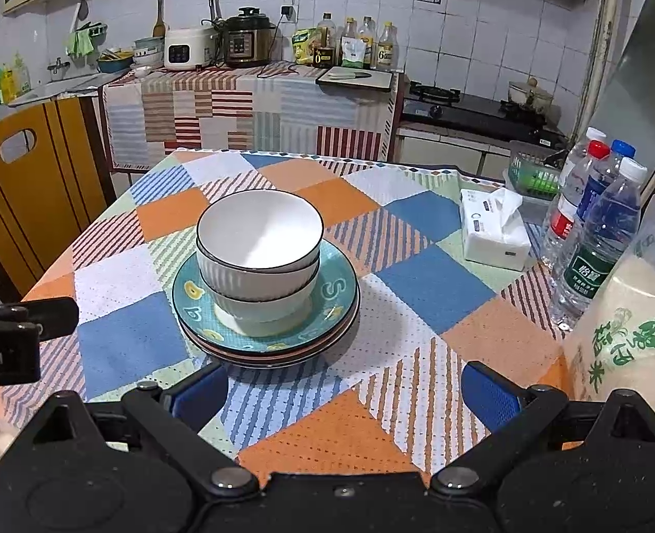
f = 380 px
Could you estimate how far the green basket at x=534, y=176 is from the camera in feet? Leave out the unit.

1.9

Give me the depth of the tissue pack at x=495, y=232. I need it in feet. Leave out the unit.

1.7

In this picture, how far from the camera is pixel x=513, y=98 in feet? Leave out the unit.

4.8

Depth estimate for pixel x=89, y=237, please. I need it in feet. Leave out the unit.

1.8

Camera distance of pixel x=113, y=60 in feet? Leave out the unit.

5.4

